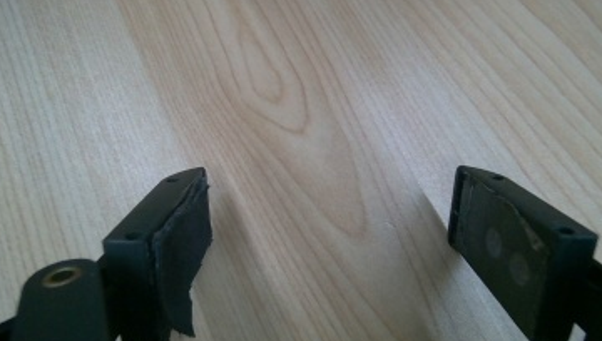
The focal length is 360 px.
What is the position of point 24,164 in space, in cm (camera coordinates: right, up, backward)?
(-8.4, 0.2, -10.9)

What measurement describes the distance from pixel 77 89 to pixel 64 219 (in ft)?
0.141

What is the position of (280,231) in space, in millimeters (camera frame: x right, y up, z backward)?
(-6, -18, -106)

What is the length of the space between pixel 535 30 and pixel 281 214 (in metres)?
0.114

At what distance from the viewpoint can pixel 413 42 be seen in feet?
0.418

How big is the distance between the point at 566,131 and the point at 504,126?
21mm

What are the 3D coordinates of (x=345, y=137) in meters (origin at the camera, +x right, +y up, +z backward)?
(0.014, 0.010, -0.115)

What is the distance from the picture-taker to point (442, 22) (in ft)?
0.428

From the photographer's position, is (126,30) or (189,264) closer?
(189,264)

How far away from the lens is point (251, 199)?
10.8cm

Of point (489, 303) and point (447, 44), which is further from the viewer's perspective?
point (447, 44)

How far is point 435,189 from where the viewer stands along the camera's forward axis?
0.111 meters

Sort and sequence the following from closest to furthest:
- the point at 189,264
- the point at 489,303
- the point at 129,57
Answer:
1. the point at 189,264
2. the point at 489,303
3. the point at 129,57

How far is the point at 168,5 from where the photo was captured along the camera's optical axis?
0.129 m

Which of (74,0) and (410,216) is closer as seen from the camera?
(410,216)

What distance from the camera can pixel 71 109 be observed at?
11.5 cm

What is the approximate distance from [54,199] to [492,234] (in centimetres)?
11.6

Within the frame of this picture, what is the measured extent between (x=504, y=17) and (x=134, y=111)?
134 millimetres

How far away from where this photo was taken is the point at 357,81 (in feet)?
0.400

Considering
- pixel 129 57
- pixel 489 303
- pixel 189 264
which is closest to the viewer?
pixel 189 264

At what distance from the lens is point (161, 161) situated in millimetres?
111

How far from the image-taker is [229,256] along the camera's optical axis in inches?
4.06
